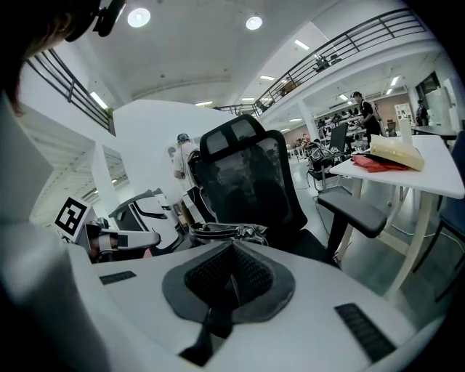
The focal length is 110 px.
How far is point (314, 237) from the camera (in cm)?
43.7
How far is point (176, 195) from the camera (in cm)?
228.6
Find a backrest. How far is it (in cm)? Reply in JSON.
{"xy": [243, 169], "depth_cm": 55.2}
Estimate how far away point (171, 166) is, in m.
2.26
